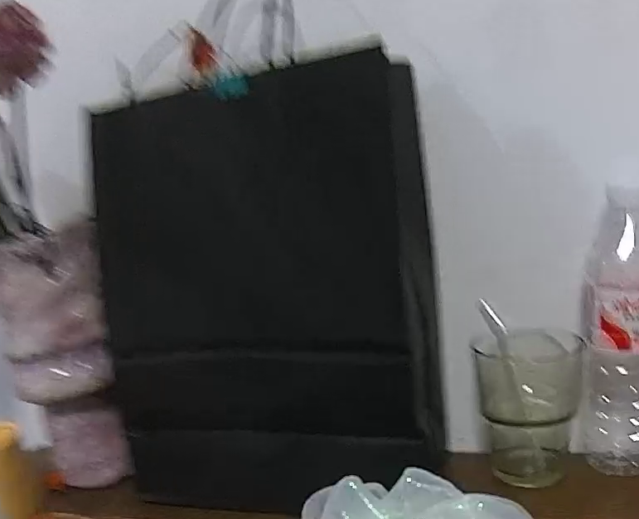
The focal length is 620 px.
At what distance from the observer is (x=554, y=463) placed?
0.421 metres

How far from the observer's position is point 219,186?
0.428 meters

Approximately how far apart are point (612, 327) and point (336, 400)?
0.202 m

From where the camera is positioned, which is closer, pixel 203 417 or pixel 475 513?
pixel 475 513

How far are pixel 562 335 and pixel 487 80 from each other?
8.35 inches

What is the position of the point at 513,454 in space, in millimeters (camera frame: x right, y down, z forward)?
(145, 143, 427)

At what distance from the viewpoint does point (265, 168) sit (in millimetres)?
412

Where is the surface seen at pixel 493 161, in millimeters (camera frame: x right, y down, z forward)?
(131, -80, 464)

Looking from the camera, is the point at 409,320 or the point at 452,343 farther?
the point at 452,343

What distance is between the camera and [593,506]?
1.266 feet

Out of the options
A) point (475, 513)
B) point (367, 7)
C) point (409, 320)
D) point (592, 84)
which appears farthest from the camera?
point (367, 7)

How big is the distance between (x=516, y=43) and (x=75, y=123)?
41.8 cm

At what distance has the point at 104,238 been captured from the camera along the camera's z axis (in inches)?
18.29

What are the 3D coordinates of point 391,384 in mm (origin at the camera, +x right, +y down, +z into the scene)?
(47, 81, 395)

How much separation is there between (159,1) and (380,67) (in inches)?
11.24

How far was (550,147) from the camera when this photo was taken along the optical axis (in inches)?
17.58

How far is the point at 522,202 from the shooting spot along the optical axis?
0.462 metres

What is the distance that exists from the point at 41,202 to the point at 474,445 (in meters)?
0.507

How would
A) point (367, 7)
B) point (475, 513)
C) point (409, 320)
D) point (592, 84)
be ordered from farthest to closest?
point (367, 7) > point (592, 84) > point (409, 320) > point (475, 513)

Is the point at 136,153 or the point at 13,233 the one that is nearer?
the point at 136,153

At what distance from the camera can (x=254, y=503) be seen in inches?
17.69

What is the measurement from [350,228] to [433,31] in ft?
0.624

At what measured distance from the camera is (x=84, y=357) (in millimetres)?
501
